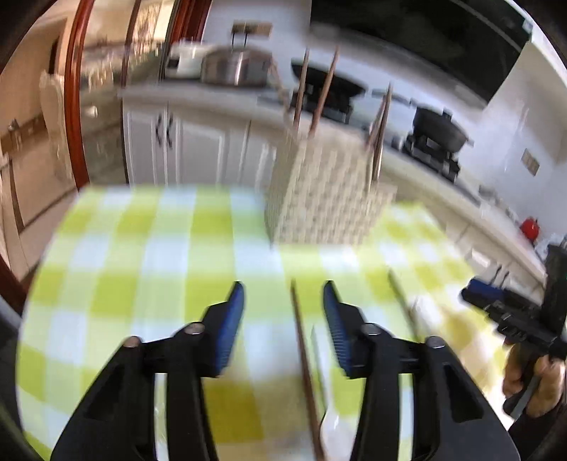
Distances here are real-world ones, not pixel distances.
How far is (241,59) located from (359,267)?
0.868m

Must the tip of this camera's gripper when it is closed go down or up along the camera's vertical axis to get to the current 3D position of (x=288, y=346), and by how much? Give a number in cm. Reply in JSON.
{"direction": "down", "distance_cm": 7.2}

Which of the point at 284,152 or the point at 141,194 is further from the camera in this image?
the point at 141,194

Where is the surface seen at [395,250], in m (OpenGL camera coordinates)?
(0.191, -0.028, -0.343)

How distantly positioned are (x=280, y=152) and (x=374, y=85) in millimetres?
944

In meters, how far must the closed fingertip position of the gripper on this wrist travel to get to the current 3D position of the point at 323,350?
0.107

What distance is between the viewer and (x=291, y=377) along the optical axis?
16.5 cm

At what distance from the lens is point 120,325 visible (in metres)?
0.152

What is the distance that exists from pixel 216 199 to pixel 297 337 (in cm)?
23.2

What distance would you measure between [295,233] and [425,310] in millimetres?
224

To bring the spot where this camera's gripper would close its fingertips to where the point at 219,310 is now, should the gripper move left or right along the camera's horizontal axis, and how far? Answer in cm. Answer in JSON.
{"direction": "left", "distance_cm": 3.1}

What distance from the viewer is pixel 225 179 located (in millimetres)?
743

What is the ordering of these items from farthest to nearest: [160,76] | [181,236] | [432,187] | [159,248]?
[160,76], [432,187], [181,236], [159,248]

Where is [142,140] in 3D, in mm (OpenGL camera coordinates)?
(-658, 429, -780)

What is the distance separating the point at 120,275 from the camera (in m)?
0.189

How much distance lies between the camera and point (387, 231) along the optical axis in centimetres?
38.1

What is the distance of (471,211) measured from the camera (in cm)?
44.8

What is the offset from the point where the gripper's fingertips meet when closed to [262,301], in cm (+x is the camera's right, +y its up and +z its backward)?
(-2.4, -3.5, -8.9)

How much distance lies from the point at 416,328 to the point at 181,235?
32.9 cm

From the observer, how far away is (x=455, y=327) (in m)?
0.243

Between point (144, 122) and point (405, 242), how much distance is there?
1.040 meters

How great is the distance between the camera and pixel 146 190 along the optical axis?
300 mm

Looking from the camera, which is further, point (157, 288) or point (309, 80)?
point (309, 80)

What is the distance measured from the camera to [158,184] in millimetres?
904

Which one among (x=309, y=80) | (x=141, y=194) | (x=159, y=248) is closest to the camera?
(x=159, y=248)

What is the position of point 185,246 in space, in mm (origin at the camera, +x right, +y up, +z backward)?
(-120, -15, -245)

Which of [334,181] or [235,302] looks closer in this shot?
[235,302]
